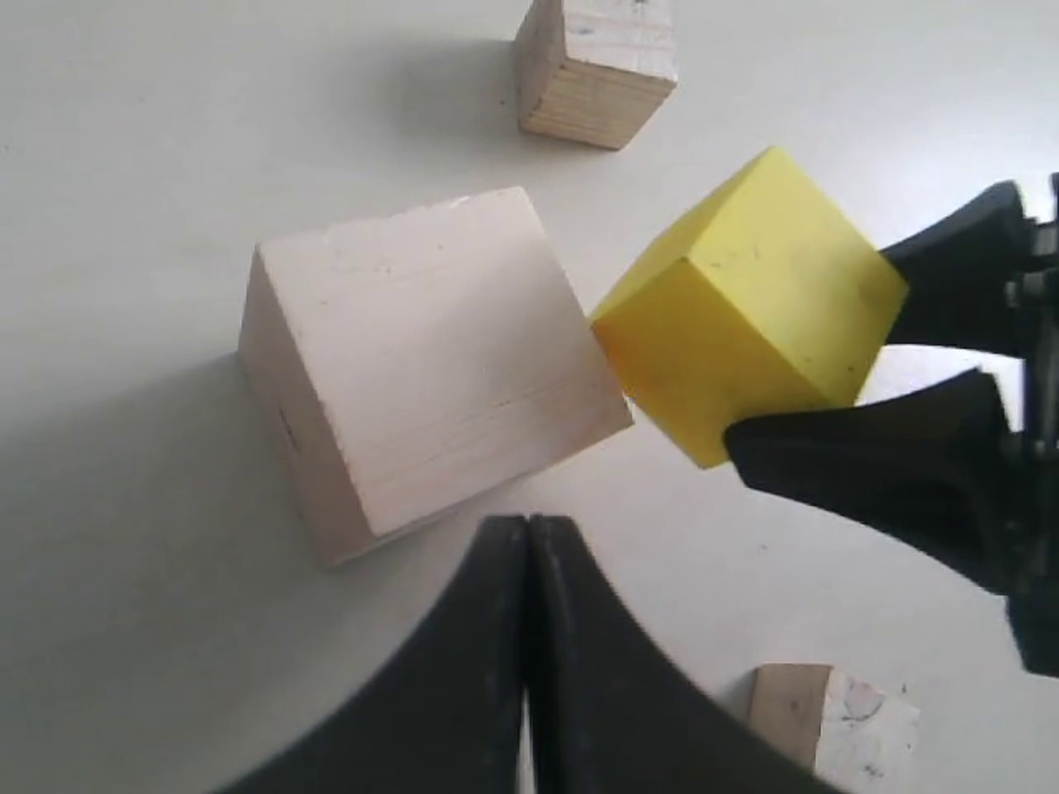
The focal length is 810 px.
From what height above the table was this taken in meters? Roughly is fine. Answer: It's 0.27 m up.
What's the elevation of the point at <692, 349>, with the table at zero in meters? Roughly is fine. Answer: Its height is 0.10 m.
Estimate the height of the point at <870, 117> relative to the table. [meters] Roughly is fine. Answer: Its height is 0.00 m.
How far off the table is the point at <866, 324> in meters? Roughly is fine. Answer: Its height is 0.13 m.
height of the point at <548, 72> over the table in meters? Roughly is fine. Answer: It's 0.03 m up.
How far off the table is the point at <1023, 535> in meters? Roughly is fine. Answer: It's 0.15 m up.
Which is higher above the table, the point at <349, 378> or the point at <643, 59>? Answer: The point at <349, 378> is higher.
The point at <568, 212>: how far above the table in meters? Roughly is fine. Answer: Its height is 0.00 m.
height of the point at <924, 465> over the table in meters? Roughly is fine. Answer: It's 0.14 m up.
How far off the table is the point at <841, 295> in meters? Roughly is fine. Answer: Its height is 0.13 m.
